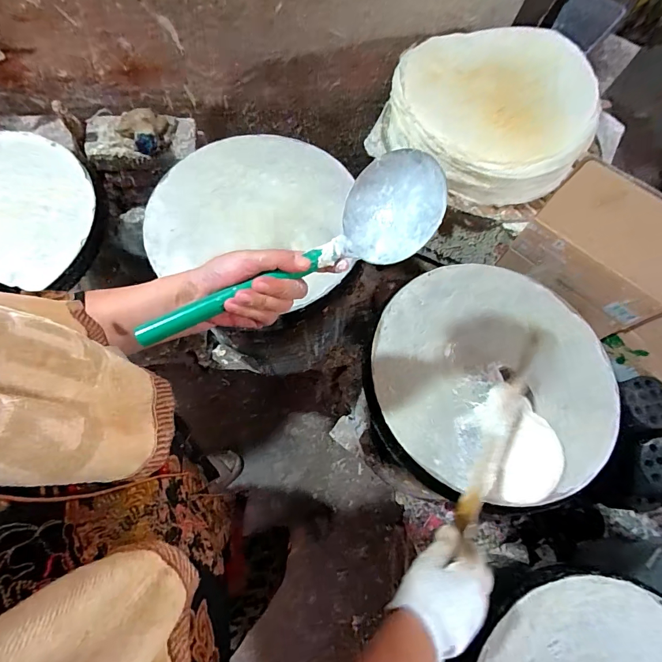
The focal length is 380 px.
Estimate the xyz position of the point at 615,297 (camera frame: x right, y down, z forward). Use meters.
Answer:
(0.508, -0.060, 0.683)

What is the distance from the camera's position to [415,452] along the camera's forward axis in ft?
1.719

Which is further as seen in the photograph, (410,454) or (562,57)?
(562,57)

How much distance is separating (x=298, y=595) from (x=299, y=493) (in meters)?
0.263

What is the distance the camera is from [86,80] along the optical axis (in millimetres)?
889

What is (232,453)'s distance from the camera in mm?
1213

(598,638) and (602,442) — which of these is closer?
(598,638)

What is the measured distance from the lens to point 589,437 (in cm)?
54.8

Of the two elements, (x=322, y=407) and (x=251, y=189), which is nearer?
(x=251, y=189)

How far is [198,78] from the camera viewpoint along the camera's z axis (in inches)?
36.12

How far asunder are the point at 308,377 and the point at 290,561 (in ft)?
1.754

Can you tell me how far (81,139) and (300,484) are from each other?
1084 mm

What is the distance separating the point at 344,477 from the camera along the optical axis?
1220 mm

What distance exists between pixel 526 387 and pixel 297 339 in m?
0.405

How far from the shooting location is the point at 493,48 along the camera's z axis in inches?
31.84

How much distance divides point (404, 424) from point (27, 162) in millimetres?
759

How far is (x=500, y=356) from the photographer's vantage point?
22.60 inches

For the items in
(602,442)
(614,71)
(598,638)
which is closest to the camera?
(598,638)

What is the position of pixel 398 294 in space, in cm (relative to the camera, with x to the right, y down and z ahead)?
(11.1, -6.0, 62.4)

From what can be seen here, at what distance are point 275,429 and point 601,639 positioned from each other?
96.5 centimetres

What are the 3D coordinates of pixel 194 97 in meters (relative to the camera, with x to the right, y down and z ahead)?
(-0.346, -0.589, 0.965)

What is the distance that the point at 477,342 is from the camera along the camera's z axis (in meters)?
0.586

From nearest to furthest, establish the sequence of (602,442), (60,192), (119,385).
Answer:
(119,385) → (602,442) → (60,192)
